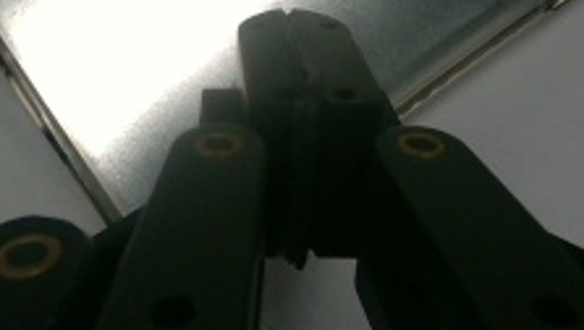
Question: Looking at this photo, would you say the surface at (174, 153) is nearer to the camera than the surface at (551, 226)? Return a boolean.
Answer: True

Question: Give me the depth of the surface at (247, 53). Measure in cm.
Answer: 9.4 centimetres.

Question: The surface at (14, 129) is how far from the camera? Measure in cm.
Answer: 10.1 centimetres.

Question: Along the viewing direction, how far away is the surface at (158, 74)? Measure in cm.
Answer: 10.7 centimetres.

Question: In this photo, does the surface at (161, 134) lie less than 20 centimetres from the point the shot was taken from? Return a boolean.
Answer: True

